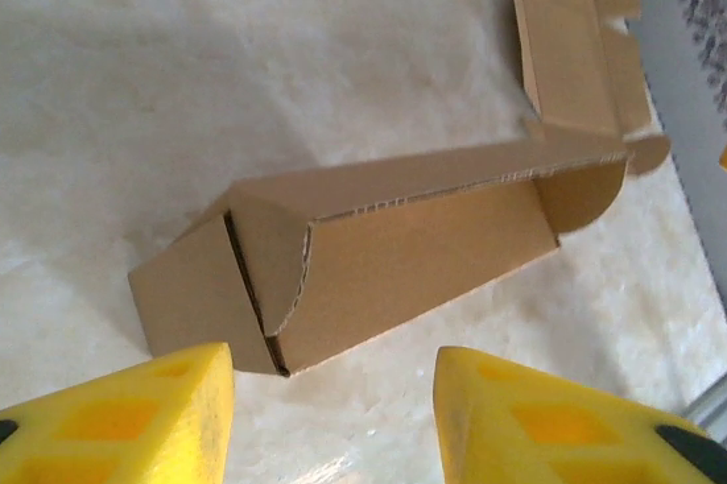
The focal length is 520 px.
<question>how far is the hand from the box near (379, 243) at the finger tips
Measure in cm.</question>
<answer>9</answer>
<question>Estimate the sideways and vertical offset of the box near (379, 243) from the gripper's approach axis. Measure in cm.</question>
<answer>right 2, down 3</answer>
